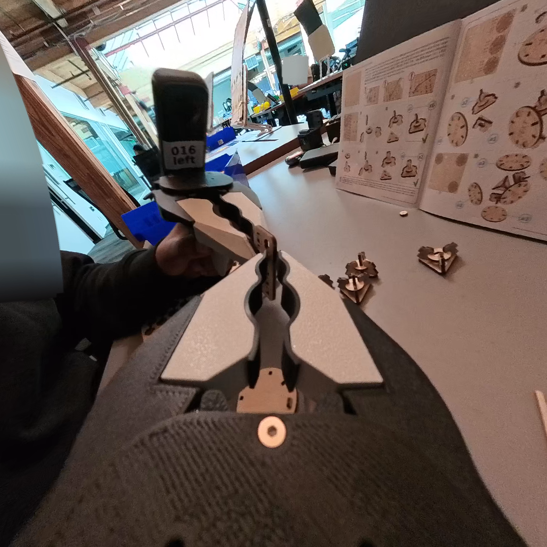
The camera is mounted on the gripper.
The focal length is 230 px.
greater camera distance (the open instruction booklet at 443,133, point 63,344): point 63,344
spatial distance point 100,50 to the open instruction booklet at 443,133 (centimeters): 709
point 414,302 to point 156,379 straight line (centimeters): 20
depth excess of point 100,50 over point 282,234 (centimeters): 419
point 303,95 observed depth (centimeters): 291
